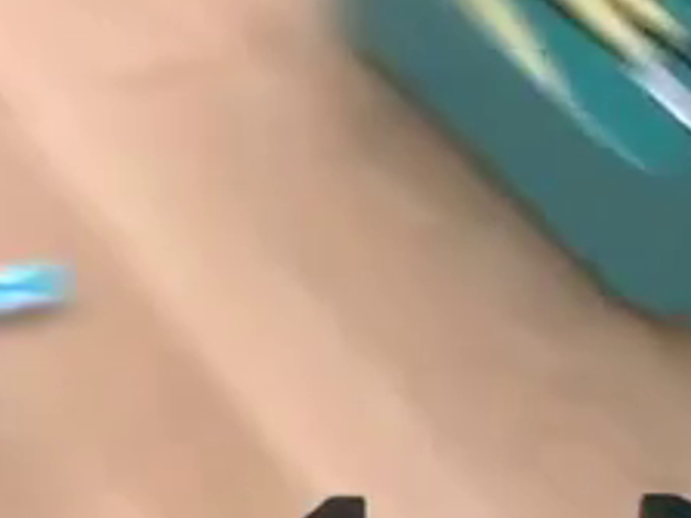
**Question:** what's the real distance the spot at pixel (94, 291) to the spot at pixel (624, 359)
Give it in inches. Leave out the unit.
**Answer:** 8

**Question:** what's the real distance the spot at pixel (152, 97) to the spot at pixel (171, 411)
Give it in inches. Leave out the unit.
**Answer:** 6

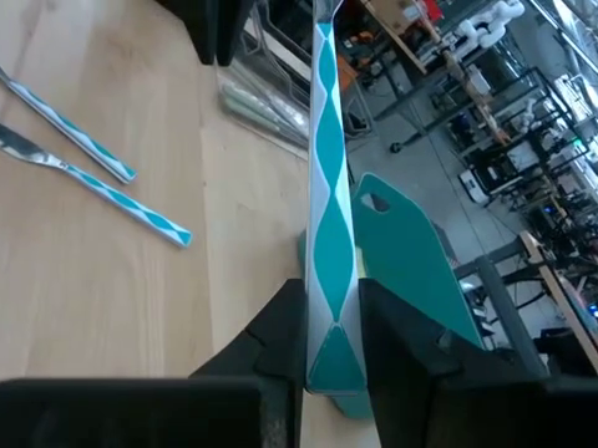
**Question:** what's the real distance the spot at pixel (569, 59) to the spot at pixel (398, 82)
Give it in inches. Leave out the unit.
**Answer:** 99

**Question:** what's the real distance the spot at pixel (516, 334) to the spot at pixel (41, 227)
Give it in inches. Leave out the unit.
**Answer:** 95

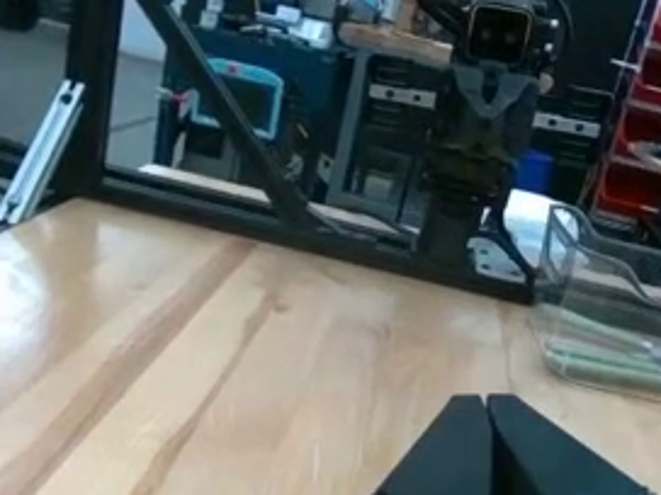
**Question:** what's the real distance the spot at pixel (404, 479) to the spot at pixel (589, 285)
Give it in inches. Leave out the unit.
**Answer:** 26

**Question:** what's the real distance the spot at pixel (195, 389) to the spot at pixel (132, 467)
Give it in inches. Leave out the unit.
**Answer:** 4

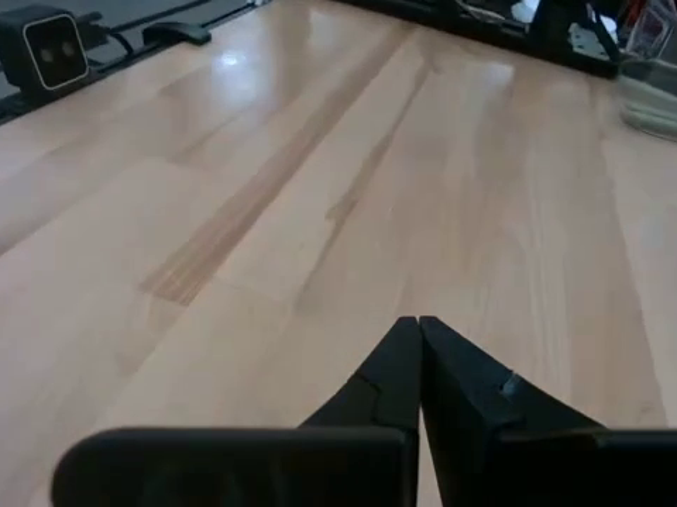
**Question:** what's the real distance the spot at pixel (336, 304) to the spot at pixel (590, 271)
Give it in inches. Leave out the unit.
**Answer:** 7

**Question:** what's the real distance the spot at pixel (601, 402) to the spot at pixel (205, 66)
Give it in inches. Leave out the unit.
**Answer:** 16

